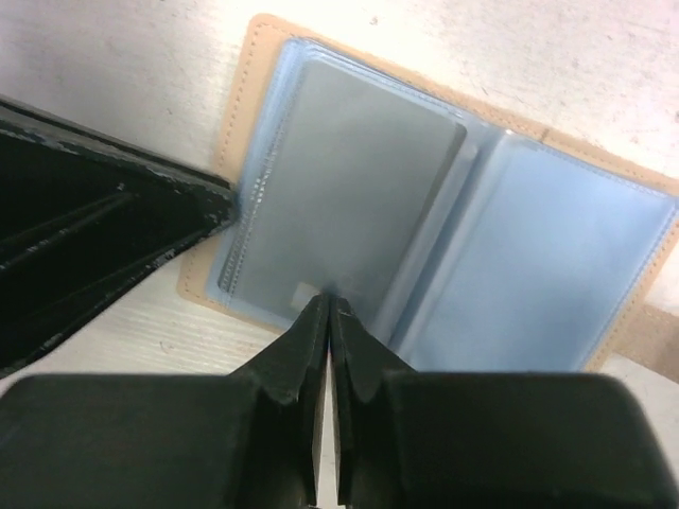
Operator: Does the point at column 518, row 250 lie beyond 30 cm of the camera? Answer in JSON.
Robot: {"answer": false}
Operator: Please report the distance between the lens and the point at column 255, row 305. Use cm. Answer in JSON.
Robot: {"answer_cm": 16}
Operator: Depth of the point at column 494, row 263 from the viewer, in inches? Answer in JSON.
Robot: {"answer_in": 6}
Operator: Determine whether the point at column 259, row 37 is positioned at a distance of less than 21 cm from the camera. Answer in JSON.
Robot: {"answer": true}
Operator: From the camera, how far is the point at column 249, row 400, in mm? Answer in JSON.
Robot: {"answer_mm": 39}
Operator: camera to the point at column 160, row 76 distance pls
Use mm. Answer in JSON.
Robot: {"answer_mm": 142}
